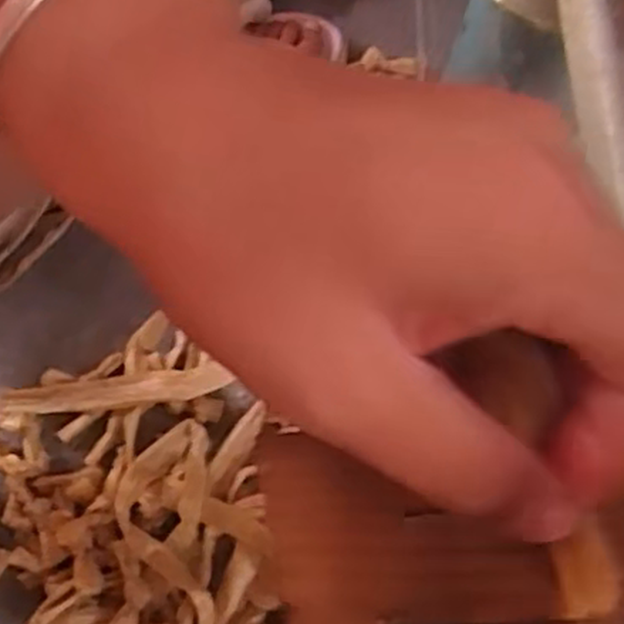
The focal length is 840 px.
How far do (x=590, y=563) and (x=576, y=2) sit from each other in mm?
307

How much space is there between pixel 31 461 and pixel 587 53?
1.564ft

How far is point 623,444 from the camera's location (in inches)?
6.24

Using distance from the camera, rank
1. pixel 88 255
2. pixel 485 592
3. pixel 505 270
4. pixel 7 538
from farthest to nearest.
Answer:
1. pixel 88 255
2. pixel 7 538
3. pixel 485 592
4. pixel 505 270

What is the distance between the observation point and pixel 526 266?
0.448 feet

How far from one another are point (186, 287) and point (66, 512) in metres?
0.517

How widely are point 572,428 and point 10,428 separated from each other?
1.839 feet

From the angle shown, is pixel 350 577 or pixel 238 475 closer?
pixel 350 577

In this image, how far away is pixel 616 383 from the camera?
5.88 inches

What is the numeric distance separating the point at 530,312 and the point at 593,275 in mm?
13

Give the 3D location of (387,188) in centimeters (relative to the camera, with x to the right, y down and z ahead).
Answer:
(1.2, -2.1, 13.7)

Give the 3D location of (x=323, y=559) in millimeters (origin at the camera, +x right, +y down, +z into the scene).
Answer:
(2, 53, 185)

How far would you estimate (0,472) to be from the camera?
65.0 cm

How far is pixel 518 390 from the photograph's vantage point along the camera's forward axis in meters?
0.175

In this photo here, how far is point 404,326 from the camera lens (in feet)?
0.516

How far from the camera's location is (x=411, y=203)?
136 millimetres

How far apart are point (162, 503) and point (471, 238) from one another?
0.529 m

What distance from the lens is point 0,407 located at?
0.649 meters

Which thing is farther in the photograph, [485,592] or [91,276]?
[91,276]

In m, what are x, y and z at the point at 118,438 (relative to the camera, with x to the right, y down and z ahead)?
(-0.148, 0.095, 0.651)

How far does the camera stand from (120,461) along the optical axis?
63.8 centimetres

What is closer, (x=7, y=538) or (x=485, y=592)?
(x=485, y=592)

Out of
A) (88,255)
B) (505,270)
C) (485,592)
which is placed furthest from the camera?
(88,255)
